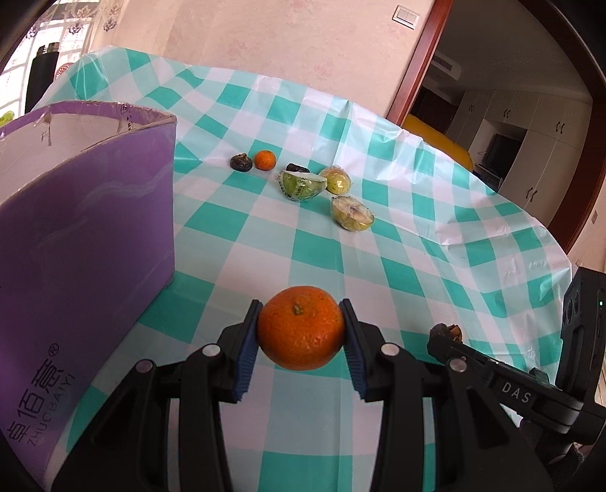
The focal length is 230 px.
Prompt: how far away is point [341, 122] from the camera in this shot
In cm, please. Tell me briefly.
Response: 43.1 cm from the camera.

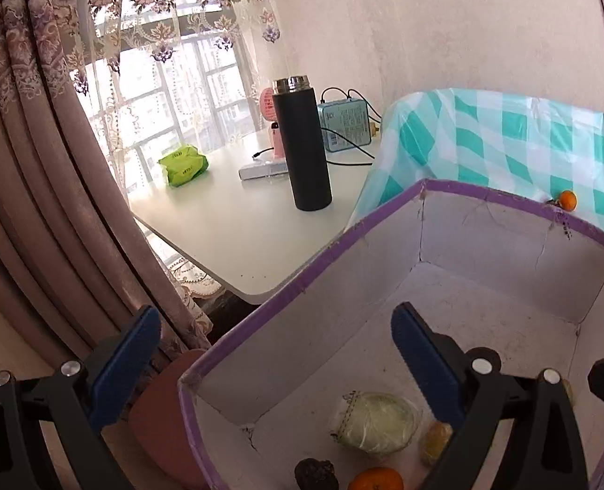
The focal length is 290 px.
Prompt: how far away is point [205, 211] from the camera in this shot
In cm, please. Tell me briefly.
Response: 56.7 cm from the camera.

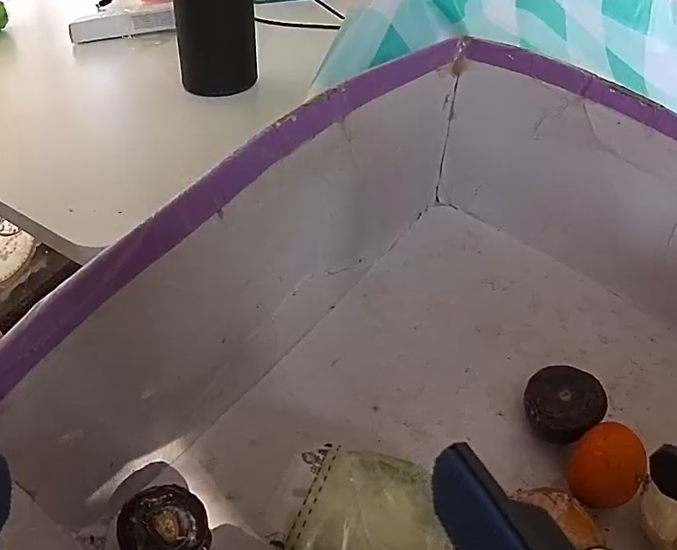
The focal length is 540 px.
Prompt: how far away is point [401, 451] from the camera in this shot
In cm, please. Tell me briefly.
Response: 23.6 cm from the camera.

